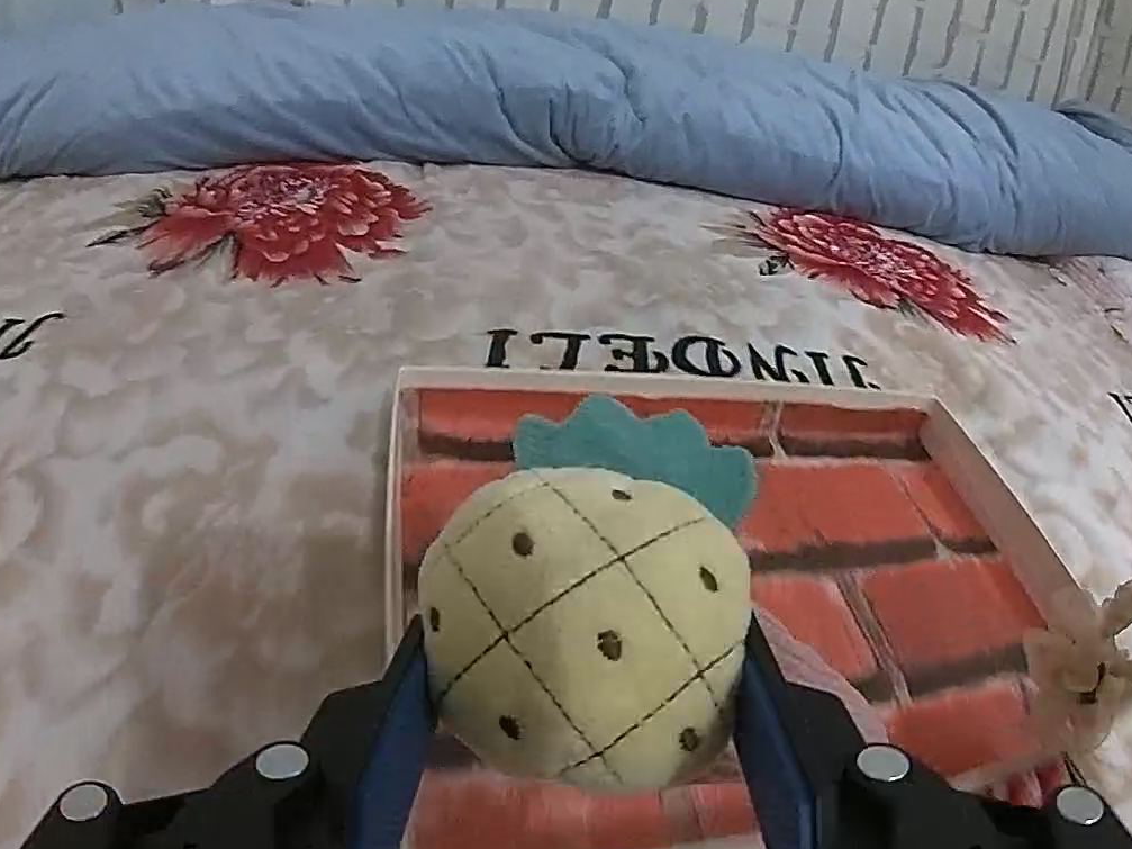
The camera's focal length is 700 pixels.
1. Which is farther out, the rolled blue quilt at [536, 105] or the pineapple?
The rolled blue quilt
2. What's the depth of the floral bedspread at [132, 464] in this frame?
0.29 meters
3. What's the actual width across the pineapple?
0.05 meters
